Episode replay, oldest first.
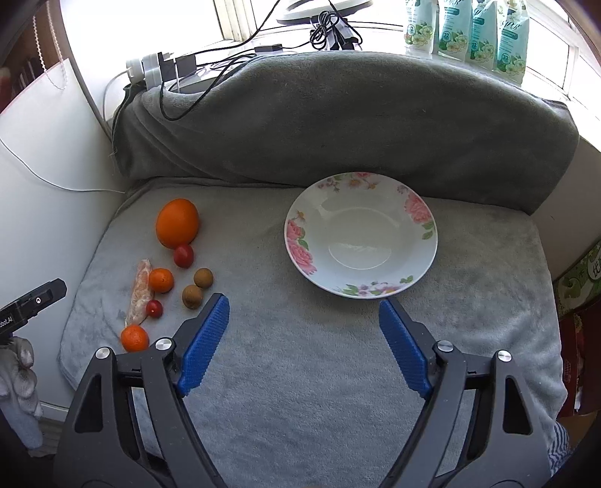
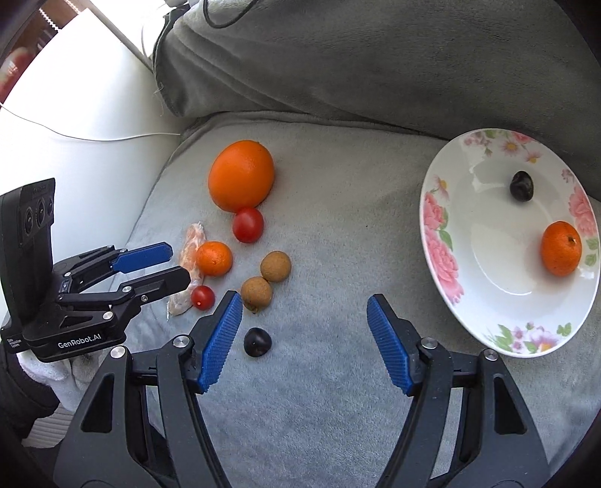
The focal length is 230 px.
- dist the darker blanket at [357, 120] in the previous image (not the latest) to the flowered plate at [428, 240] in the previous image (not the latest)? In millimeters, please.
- Approximately 159 millimetres.
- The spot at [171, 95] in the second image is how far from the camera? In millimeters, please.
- Its depth is about 277 millimetres.
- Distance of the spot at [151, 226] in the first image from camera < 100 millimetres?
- no
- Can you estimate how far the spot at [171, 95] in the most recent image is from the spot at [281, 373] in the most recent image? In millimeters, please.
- I'd say 404 millimetres.
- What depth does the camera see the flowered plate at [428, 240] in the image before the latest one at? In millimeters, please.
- I'd estimate 234 millimetres.
